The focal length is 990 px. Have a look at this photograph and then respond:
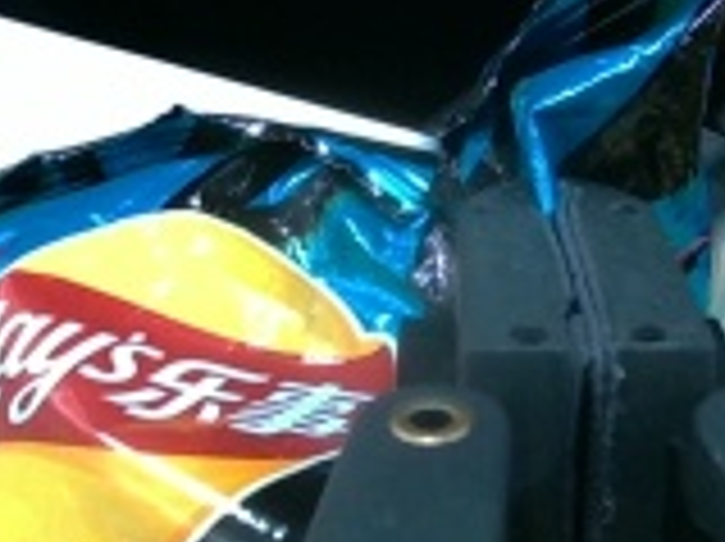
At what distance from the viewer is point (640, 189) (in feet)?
0.429

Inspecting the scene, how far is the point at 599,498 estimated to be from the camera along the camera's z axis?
3.29 inches

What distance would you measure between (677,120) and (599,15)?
0.70 inches

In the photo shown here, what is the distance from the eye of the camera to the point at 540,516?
0.082 metres

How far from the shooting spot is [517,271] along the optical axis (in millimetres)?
94

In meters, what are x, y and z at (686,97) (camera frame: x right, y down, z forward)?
(0.042, -0.023, 0.125)

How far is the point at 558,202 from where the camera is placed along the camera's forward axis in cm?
11.7

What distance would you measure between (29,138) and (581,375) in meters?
0.397

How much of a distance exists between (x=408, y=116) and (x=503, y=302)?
1340mm

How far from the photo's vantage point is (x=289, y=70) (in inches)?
56.18

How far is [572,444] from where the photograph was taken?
82 millimetres

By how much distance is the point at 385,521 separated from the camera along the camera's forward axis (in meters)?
0.064

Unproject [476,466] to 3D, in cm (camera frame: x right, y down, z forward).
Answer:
(0.8, 1.3, 6.9)

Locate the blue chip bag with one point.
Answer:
(143,357)
